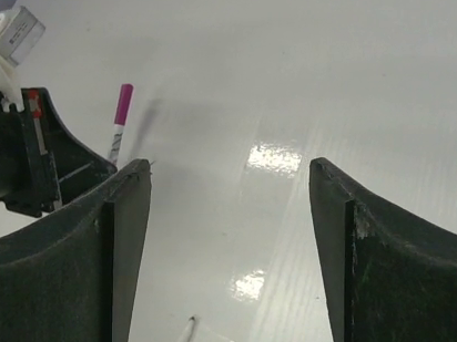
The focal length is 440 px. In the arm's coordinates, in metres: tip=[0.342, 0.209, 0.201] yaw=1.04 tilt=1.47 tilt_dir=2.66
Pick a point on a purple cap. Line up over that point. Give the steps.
Purple cap: pixel (128, 89)
Going straight down, the gripper lands at: (364, 276)
Gap right in the picture ≈ -0.204 m
Gap up in the picture ≈ 0.207 m
Picture right, in the arm's axes = (cos(yaw), sin(yaw)) = (cos(1.04), sin(1.04)) = (0.506, 0.862)
Picture up, in the arm's axes = (-sin(yaw), cos(yaw)) = (-0.862, 0.506)
Move = gap right × picture right + gap up × picture up = -0.204 × (0.506, 0.862) + 0.207 × (-0.862, 0.506) = (-0.282, -0.071) m
New position = tip + move = (0.342, 0.209) + (-0.282, -0.071) = (0.060, 0.138) m
Length of the move = √((-0.282)² + (-0.071)²) = 0.291 m
Lined up to begin with (within 0.02 m)? 0.291 ≥ 0.02, so no
